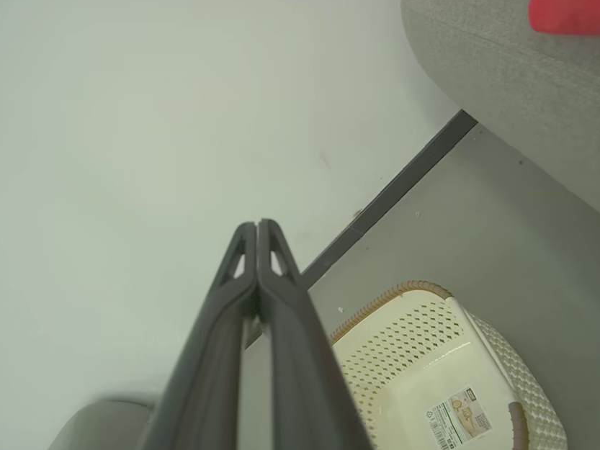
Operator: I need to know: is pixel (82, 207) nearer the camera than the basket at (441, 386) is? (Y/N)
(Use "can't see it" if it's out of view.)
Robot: N
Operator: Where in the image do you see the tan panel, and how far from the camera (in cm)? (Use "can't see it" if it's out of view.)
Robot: can't see it
